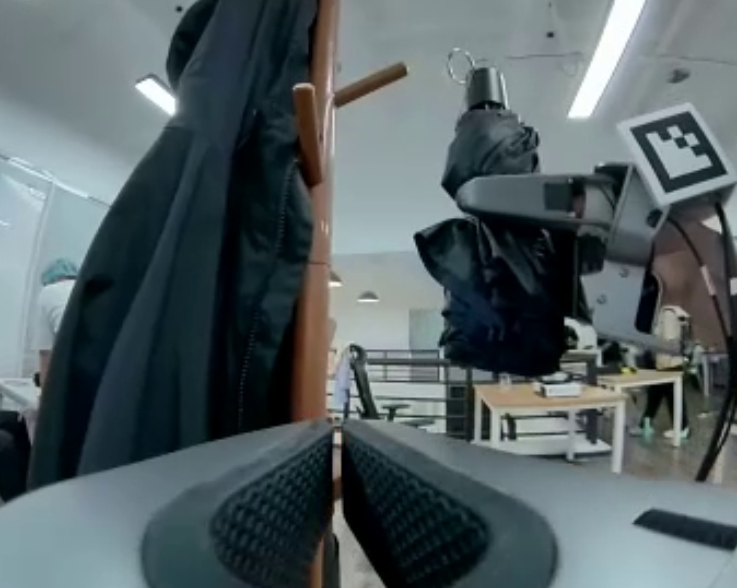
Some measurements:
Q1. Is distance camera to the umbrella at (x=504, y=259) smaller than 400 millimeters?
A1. Yes.

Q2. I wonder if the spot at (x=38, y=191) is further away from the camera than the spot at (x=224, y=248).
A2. Yes.

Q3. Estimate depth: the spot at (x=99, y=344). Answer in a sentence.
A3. The spot at (x=99, y=344) sits about 185 millimeters away.

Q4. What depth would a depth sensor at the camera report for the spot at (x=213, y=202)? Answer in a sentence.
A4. It's about 261 millimeters away.

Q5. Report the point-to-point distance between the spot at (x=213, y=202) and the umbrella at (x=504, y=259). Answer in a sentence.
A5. The distance is about 240 millimeters.

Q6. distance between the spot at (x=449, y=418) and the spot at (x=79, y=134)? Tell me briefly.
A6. About 4824 millimeters.

